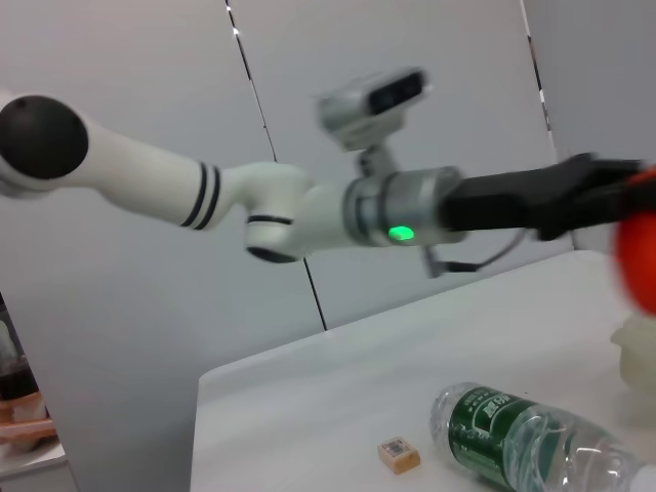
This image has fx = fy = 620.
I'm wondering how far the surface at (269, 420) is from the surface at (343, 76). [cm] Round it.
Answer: Close to 47 centimeters.
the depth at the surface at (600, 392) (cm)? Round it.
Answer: Roughly 52 centimeters.
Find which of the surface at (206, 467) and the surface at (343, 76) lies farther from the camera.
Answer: The surface at (343, 76), by depth.
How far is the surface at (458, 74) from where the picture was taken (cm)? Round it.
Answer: Around 88 centimeters.
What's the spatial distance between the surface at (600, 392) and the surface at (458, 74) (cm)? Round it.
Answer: About 52 centimeters.
